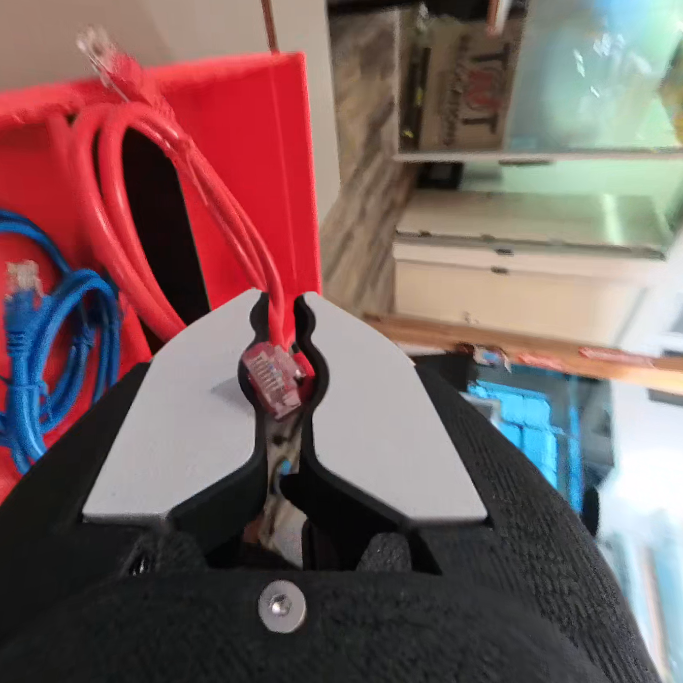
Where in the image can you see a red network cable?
(115, 205)

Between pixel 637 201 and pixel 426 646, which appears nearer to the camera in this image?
pixel 426 646

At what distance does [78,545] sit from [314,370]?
0.187 feet

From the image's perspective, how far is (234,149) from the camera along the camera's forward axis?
0.334 m

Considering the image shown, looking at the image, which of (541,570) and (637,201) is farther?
(637,201)

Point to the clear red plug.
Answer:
[272, 381]

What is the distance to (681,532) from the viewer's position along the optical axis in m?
4.126

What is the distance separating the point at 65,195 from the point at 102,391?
126 millimetres

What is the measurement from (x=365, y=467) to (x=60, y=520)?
50mm

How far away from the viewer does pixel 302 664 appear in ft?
0.153

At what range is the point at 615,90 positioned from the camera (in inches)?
129.11

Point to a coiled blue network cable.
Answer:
[19,336]

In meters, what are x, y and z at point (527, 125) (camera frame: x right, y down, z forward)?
(1.507, -1.823, 3.587)

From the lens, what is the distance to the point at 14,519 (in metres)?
0.058

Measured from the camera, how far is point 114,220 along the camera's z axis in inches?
4.52

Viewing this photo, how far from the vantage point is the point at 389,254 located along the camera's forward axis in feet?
14.922

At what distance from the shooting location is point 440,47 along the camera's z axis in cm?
346.3

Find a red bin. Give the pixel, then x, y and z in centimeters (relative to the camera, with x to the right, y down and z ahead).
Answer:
[241,130], at (-8.6, -17.6, 32.3)

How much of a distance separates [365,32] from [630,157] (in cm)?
229.0

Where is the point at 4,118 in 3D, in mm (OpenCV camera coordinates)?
(-108, -72, 113)
